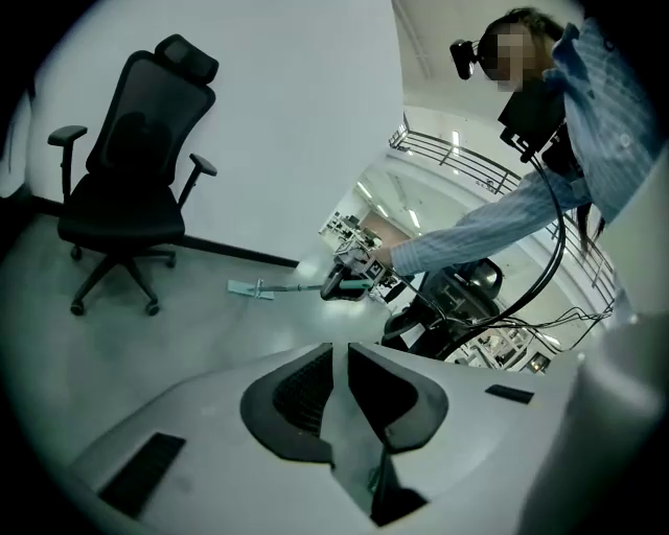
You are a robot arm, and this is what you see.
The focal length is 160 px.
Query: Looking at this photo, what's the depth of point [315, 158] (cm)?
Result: Its depth is about 111.4 centimetres.
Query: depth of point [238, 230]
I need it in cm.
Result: About 117.2 centimetres.
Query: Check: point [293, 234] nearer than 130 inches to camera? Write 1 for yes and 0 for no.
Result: 1
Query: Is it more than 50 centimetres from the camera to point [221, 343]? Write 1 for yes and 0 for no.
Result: 1
